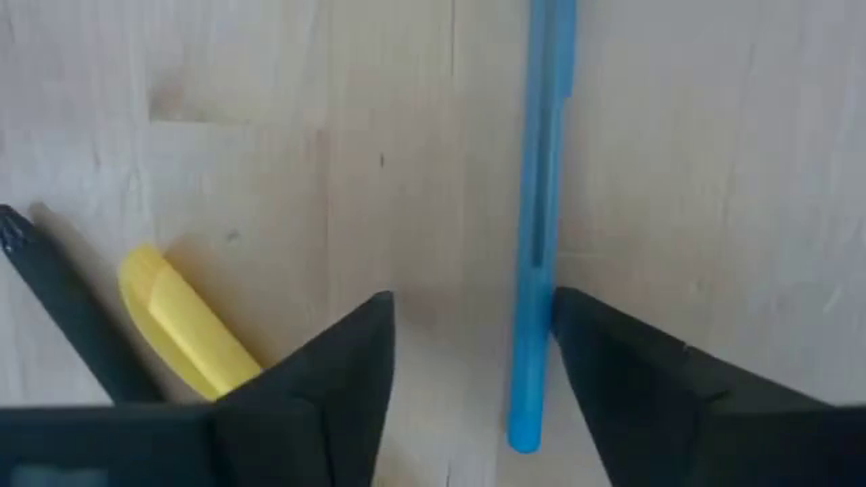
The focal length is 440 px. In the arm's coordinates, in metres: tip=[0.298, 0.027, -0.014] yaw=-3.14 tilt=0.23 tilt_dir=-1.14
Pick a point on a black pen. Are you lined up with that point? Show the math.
Black pen: at (61, 318)
Going straight down, the gripper lands at: (474, 314)
Offset right in the picture ≈ -0.100 m
Offset up in the picture ≈ 0.000 m
Picture right, in the arm's axes = (cos(yaw), sin(yaw)) = (cos(-3.14), sin(-3.14)) = (-1.000, -0.002)
Picture up, in the arm's axes = (-sin(yaw), cos(yaw)) = (0.002, -1.000)
Move = offset right × picture right + offset up × picture up = -0.100 × (-1.000, -0.002) + 0.000 × (0.002, -1.000) = (0.100, 0.000) m
New position = tip + move = (0.298, 0.027) + (0.100, 0.000) = (0.398, 0.027) m
Length of the move = √(0.100² + 0.000²) = 0.100 m
Lined up (within 0.02 m)? 0.100 ≥ 0.02, so no
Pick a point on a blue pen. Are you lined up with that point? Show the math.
Blue pen: at (537, 203)
Going straight down, the gripper lands at: (474, 314)
Offset right in the picture ≈ 0.013 m
Offset up in the picture ≈ 0.029 m
Picture right, in the arm's axes = (cos(yaw), sin(yaw)) = (cos(-3.14), sin(-3.14)) = (-1.000, -0.002)
Picture up, in the arm's axes = (-sin(yaw), cos(yaw)) = (0.002, -1.000)
Move = offset right × picture right + offset up × picture up = 0.013 × (-1.000, -0.002) + 0.029 × (0.002, -1.000) = (-0.013, -0.029) m
New position = tip + move = (0.298, 0.027) + (-0.013, -0.029) = (0.285, -0.002) m
Length of the move = √((-0.013)² + (-0.029)²) = 0.032 m
Lined up (within 0.02 m)? 0.032 ≥ 0.02, so no
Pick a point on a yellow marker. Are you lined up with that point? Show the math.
Yellow marker: at (183, 325)
Going straight down, the gripper lands at: (474, 314)
Offset right in the picture ≈ -0.067 m
Offset up in the picture ≈ 0.000 m
Picture right, in the arm's axes = (cos(yaw), sin(yaw)) = (cos(-3.14), sin(-3.14)) = (-1.000, -0.002)
Picture up, in the arm's axes = (-sin(yaw), cos(yaw)) = (0.002, -1.000)
Move = offset right × picture right + offset up × picture up = -0.067 × (-1.000, -0.002) + 0.000 × (0.002, -1.000) = (0.067, 0.000) m
New position = tip + move = (0.298, 0.027) + (0.067, 0.000) = (0.365, 0.027) m
Length of the move = √(0.067² + 0.000²) = 0.067 m
Lined up (within 0.02 m)? 0.067 ≥ 0.02, so no
